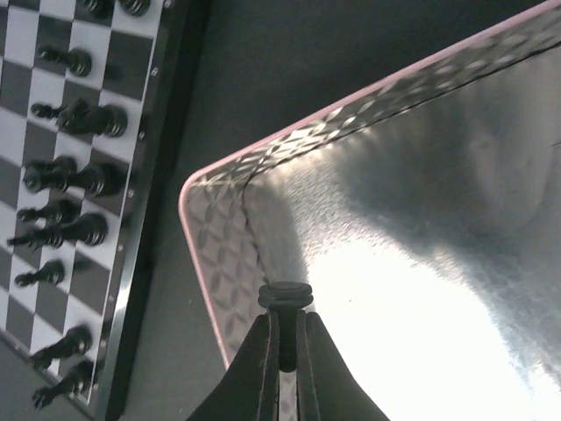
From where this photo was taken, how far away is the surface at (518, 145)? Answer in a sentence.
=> The camera is 0.118 metres from the surface at (518, 145).
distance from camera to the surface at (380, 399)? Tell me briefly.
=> About 0.149 metres.
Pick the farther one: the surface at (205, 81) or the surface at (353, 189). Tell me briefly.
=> the surface at (205, 81)
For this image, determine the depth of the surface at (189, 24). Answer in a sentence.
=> I'd estimate 0.163 metres.
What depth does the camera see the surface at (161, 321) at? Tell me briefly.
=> 0.202 metres.
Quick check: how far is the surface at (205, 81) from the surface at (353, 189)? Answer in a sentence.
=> It comes to 0.093 metres.
